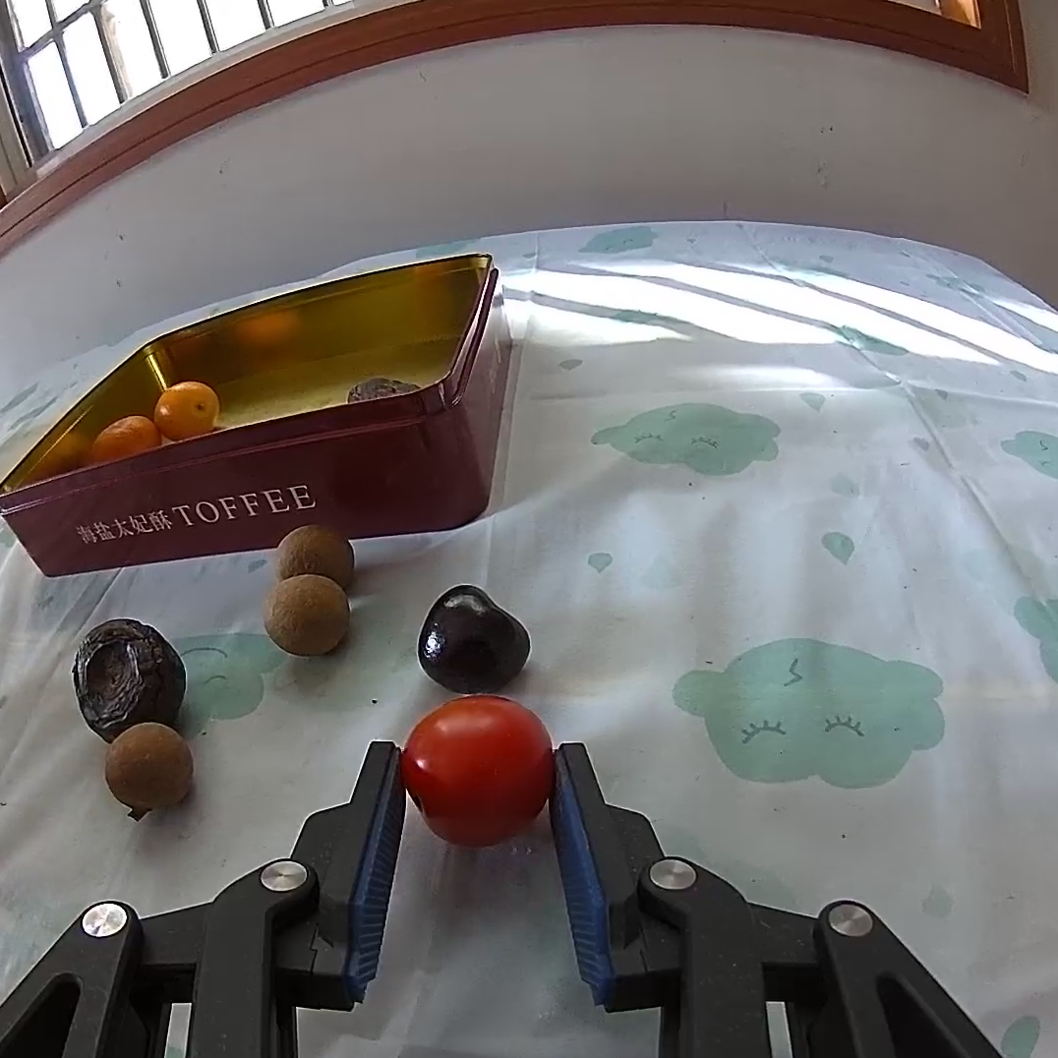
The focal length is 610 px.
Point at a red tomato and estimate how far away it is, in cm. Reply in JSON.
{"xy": [477, 770], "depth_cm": 10.8}
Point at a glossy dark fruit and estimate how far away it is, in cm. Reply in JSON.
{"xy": [475, 642], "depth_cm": 14.4}
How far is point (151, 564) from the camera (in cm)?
23.2
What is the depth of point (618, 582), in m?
0.171
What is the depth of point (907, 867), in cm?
9.7
